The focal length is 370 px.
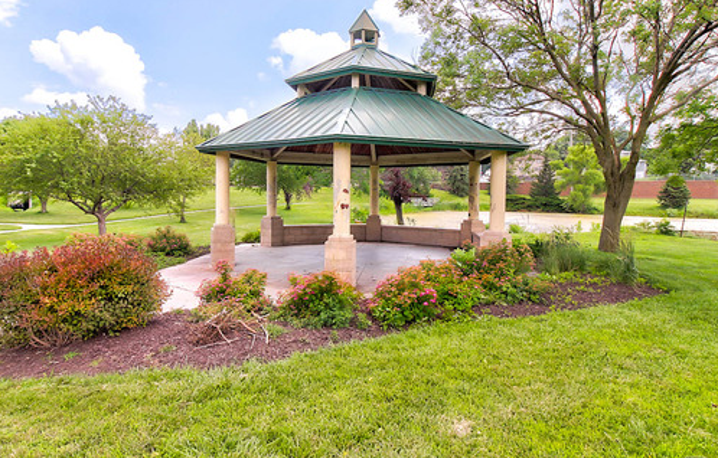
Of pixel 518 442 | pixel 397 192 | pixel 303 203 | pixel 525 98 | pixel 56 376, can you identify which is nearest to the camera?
pixel 518 442

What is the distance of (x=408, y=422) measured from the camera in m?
3.45

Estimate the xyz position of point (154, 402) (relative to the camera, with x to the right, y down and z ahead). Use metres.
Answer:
(-1.99, 1.67, 3.68)

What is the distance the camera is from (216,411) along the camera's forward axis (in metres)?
3.56

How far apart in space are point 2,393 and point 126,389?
128 centimetres

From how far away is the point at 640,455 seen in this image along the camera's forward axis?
314 cm

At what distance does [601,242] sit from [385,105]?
904 centimetres

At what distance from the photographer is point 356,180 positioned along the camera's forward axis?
2981 centimetres

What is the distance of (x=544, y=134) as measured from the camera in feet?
45.4

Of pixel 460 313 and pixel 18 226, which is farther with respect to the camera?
pixel 18 226

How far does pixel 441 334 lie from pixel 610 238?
9.67 metres

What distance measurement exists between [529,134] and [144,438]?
1451 cm

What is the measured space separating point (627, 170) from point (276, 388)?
12.1 metres

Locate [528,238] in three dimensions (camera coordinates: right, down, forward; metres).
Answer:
(6.46, 0.28, 14.38)

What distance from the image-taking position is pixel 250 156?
11.7 m

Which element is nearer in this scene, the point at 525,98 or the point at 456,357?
the point at 456,357

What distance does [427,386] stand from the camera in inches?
160

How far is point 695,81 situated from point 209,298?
16250mm

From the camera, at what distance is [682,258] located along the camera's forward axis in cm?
1248

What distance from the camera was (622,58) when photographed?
1161 centimetres

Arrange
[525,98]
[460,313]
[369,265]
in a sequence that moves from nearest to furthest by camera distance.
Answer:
[460,313] < [369,265] < [525,98]

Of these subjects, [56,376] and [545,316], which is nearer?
[56,376]

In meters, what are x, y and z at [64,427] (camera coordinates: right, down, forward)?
(-2.58, 1.71, 3.29)
